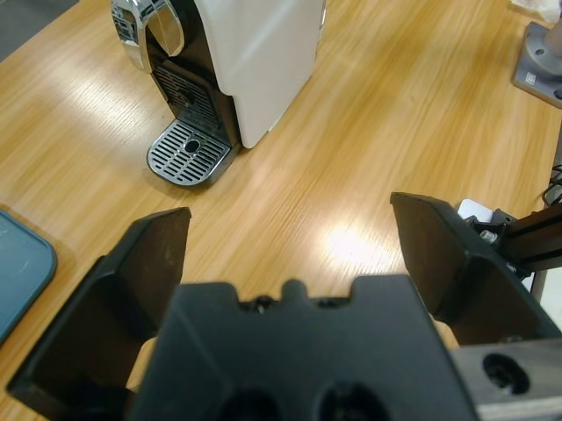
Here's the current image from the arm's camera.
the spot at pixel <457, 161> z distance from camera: 36 cm
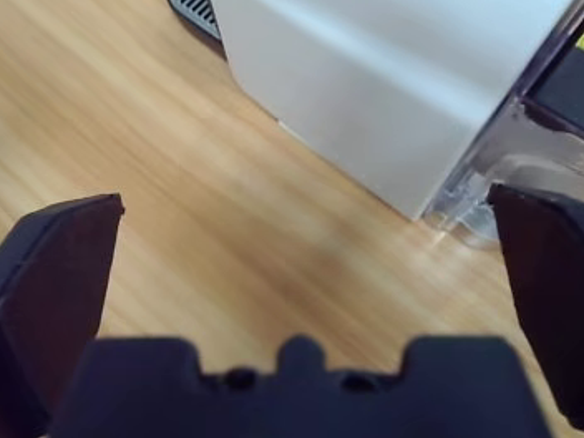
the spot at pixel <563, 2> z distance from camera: 15 cm
